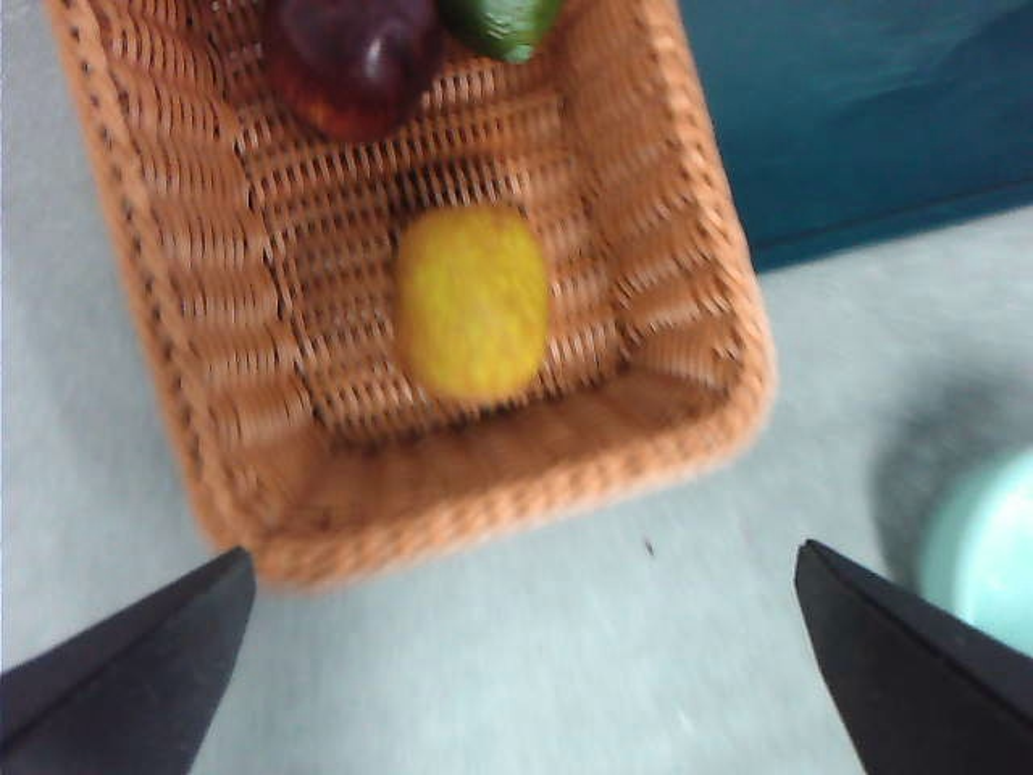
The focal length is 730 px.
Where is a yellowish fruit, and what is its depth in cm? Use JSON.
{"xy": [472, 302], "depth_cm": 24.6}
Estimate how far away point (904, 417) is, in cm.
32.9
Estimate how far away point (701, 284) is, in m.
0.260
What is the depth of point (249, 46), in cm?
28.7
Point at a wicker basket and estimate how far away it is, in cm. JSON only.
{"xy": [210, 322], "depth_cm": 24.3}
